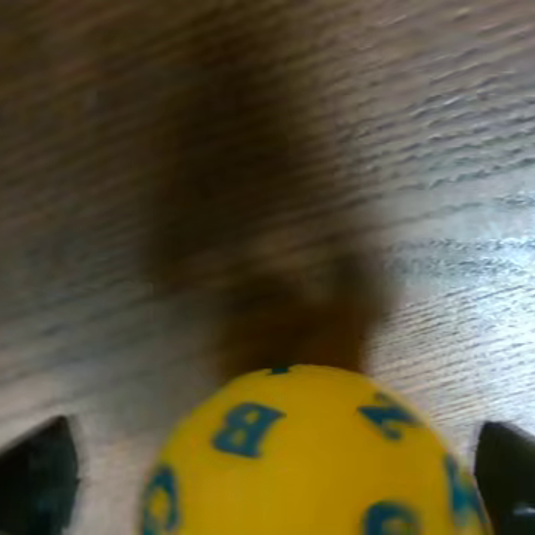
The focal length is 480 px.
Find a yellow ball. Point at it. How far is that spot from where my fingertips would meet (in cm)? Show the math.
Where the fingertips would meet: pixel (281, 442), depth ≈ 9.5 cm
Yellow ball: pixel (305, 455), depth ≈ 7.3 cm
Forward = object depth − fingertip depth = 7.3 − 9.5 = -2.2 cm
Right of the fingertips ≈ 0.4 cm
Down from the fingertips ≈ -0.6 cm
Straight-line distance = √(forward² + right² + down²) = √((-2.2)² + 0.4² + (-0.6)²) = 2.3 cm
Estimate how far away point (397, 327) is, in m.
0.11
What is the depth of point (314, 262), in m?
0.10
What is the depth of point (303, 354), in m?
0.12
